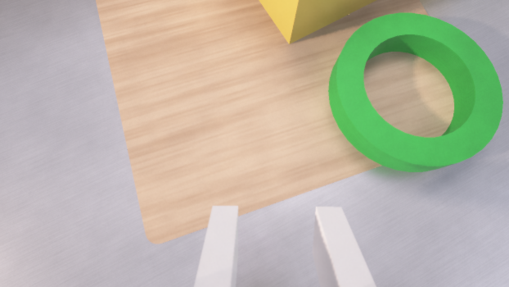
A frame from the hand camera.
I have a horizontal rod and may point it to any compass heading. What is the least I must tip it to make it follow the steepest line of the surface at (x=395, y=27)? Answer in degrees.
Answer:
0
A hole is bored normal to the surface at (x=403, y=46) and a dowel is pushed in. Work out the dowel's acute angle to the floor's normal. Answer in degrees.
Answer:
90
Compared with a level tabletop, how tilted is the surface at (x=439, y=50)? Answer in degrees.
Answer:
90
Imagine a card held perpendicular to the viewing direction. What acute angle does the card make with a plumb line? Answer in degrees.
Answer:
76
